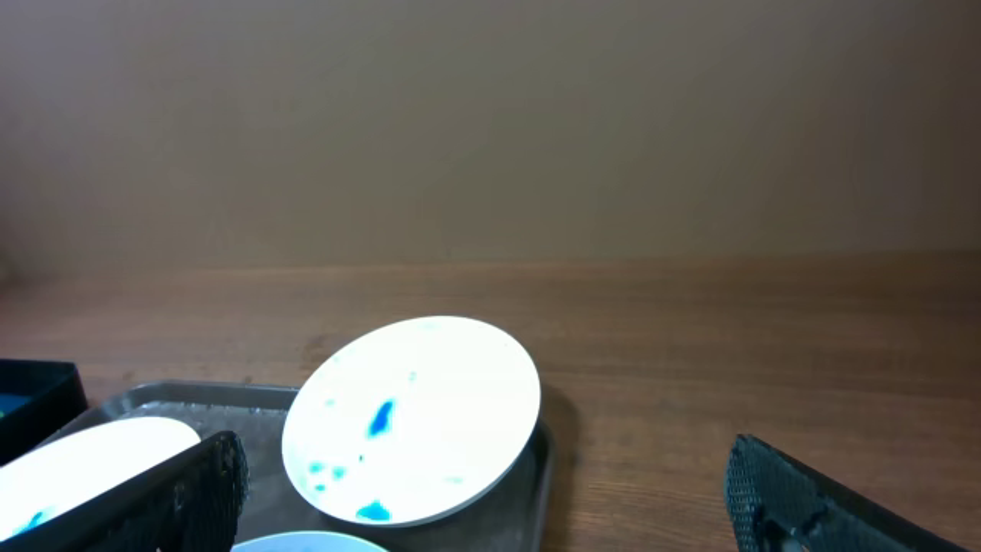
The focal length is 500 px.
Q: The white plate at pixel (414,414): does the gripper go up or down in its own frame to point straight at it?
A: down
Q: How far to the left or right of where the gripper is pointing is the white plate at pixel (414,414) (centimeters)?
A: left 5.4 cm
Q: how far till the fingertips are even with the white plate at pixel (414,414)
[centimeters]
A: 21.9 cm
